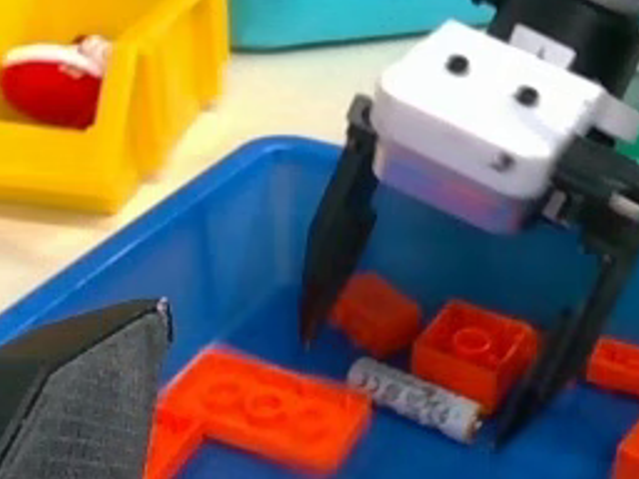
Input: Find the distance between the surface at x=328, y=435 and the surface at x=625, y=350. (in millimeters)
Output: approx. 110mm
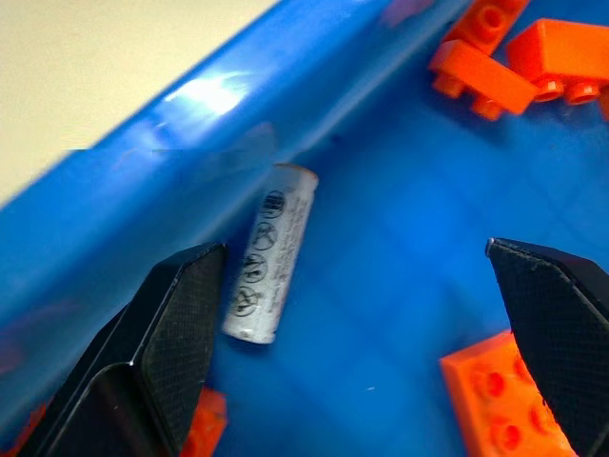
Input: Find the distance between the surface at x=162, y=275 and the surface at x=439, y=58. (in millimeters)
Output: approx. 109mm
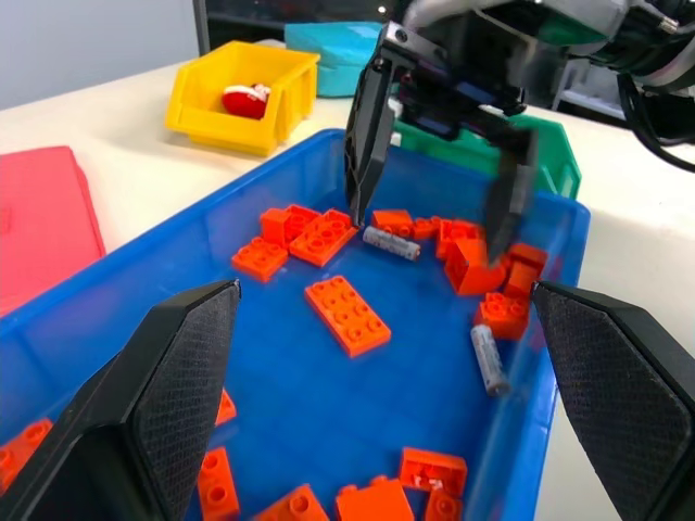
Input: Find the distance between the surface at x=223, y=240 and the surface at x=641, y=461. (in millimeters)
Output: approx. 277mm
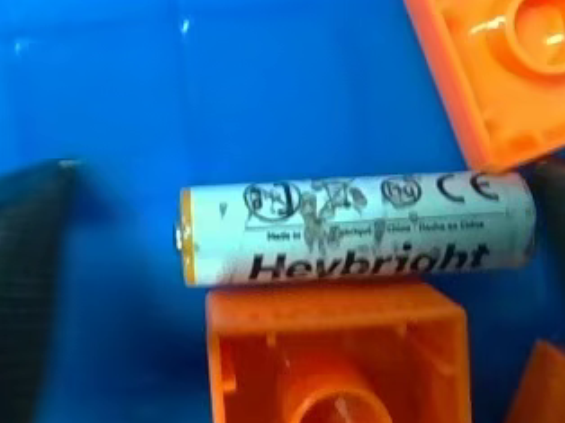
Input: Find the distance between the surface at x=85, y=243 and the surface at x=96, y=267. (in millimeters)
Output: approx. 4mm
